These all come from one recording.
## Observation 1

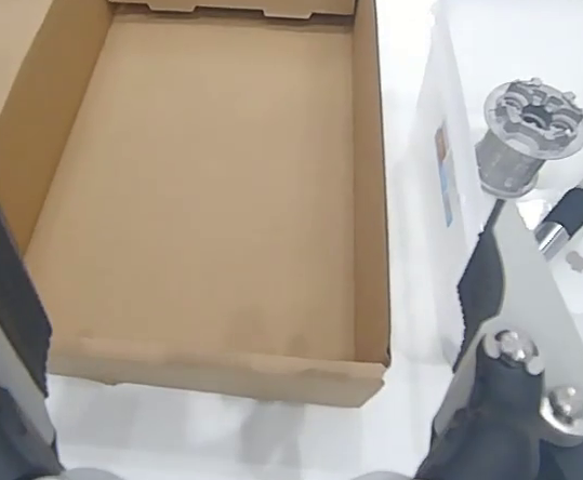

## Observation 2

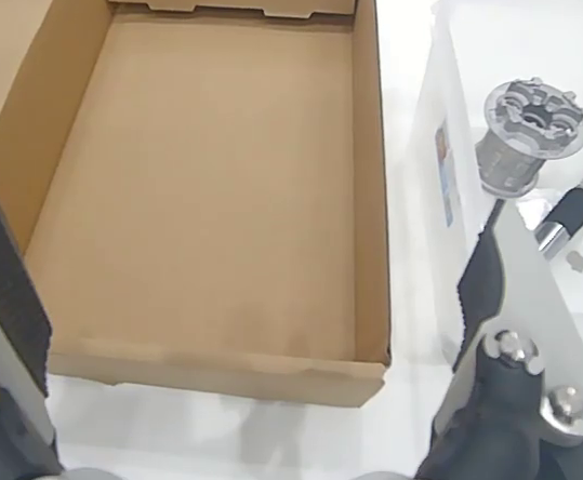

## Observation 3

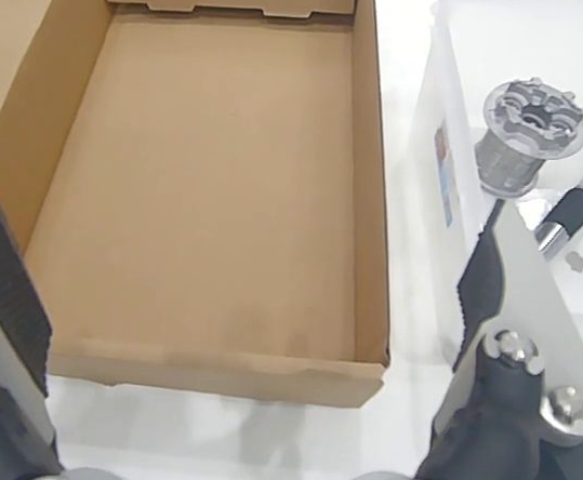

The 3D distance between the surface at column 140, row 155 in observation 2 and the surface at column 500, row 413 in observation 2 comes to 30 cm.
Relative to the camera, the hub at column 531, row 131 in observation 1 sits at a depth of 31 cm.
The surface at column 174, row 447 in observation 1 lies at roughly 27 cm from the camera.
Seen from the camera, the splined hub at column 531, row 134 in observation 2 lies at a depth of 31 cm.
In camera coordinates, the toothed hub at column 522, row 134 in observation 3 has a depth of 31 cm.
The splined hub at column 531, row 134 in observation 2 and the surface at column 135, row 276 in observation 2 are 24 cm apart.
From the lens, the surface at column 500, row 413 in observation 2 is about 9 cm away.
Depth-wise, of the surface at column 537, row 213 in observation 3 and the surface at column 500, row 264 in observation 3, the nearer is the surface at column 500, row 264 in observation 3.
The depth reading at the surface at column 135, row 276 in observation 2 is 31 cm.
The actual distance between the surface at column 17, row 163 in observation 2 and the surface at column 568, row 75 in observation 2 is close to 37 cm.
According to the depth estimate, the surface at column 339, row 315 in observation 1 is 31 cm from the camera.
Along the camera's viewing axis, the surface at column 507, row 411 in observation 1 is 8 cm out.
